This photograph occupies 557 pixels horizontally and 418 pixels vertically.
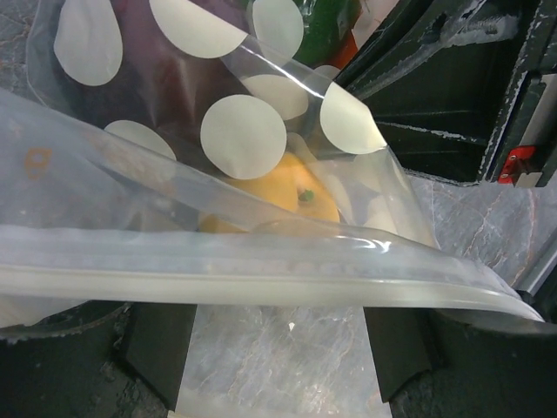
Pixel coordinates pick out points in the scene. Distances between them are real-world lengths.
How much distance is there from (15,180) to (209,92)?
9.9 centimetres

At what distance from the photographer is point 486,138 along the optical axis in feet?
0.39

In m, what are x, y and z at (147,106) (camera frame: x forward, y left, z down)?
(0.124, 0.050, -0.037)

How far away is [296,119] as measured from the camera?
0.12 metres

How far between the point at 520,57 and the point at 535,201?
1.033ft

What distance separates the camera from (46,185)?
14.9cm

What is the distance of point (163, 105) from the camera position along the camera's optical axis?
4.82 inches

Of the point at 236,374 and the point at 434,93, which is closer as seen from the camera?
the point at 434,93

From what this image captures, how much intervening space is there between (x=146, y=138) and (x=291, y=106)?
58mm

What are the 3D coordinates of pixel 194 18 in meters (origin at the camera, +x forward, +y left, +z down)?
(0.109, 0.029, -0.061)

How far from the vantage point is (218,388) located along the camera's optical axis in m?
0.18

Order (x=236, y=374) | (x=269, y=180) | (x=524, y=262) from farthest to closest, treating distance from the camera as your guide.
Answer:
(x=524, y=262) → (x=236, y=374) → (x=269, y=180)

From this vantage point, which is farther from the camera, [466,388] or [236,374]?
[236,374]

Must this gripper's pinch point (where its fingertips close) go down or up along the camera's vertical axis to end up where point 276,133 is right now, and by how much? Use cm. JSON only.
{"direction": "up", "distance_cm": 4.6}

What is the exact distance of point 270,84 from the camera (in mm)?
118

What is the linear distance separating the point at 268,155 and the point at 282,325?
117 millimetres

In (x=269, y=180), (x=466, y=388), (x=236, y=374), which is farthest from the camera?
(x=236, y=374)

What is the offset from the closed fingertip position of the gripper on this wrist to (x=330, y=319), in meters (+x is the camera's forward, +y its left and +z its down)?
(0.069, -0.032, 0.052)

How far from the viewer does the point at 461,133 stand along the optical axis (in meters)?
0.12

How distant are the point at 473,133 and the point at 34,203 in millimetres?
181

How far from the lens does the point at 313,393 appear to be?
211 mm

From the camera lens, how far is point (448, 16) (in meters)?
0.09

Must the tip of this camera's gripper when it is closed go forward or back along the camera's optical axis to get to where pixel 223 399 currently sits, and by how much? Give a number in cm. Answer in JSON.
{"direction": "forward", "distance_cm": 3.5}

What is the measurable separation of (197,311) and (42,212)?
3.40 inches

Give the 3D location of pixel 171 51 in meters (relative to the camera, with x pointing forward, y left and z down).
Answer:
(0.113, 0.038, -0.052)

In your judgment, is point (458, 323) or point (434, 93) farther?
point (434, 93)

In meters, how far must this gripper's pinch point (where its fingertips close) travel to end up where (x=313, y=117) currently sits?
0.06
